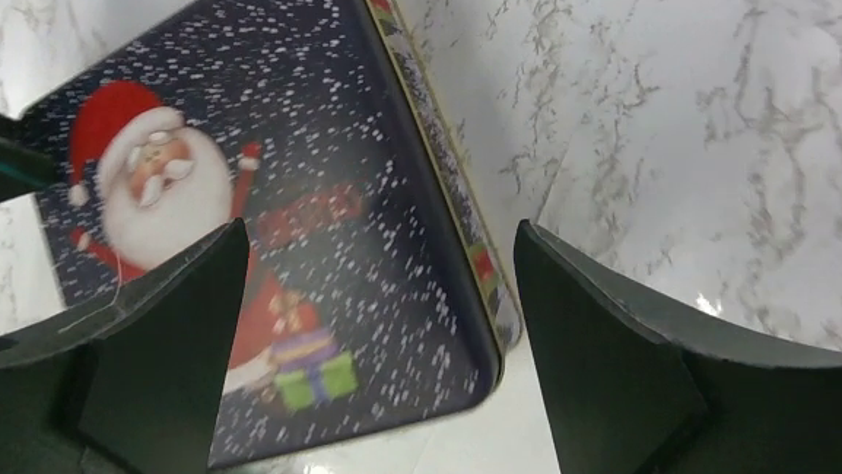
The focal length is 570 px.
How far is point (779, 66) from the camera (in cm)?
18.7
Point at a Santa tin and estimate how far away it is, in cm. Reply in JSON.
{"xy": [257, 108], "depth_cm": 20.2}
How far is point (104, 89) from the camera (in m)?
0.23
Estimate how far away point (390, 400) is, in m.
0.19
